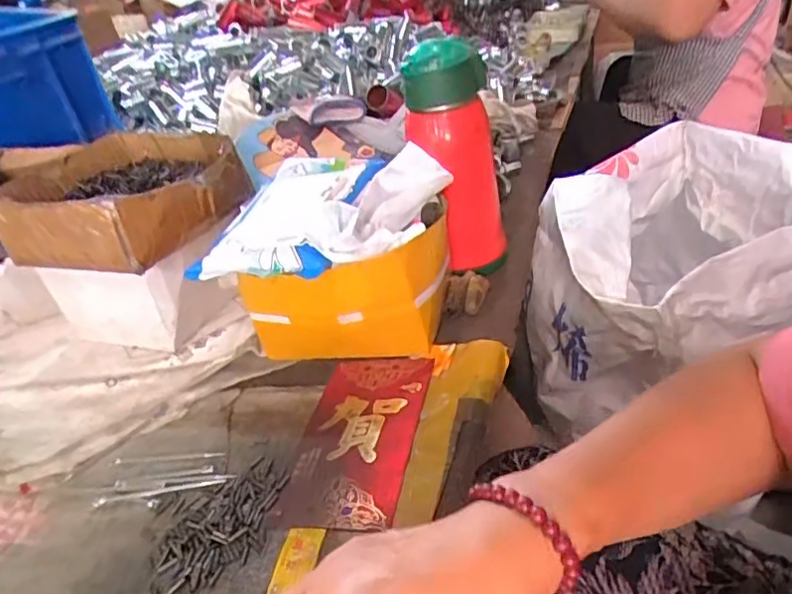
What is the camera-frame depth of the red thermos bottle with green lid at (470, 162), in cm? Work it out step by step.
Edge pixels: (437, 38), (466, 272)
Physical size across the line of sight: about 21.9 cm
Size in pixels = sqrt((466 - 437)^2 + (272 - 38)^2) = 236 px
Focal length: about 580 px
Depth = focal length * physical size / size in pixels = 580 * 21.9 / 236 = 53.8 cm
